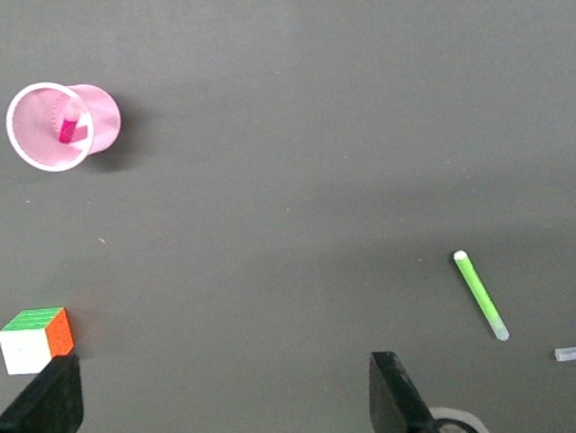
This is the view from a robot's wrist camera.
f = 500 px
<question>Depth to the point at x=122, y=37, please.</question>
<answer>54.5 cm.</answer>
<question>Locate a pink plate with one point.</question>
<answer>Not in frame.</answer>
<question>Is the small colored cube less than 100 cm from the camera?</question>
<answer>Yep.</answer>
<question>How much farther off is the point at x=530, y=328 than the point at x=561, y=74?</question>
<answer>8.9 cm.</answer>
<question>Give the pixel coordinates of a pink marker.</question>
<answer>x=72, y=127</answer>
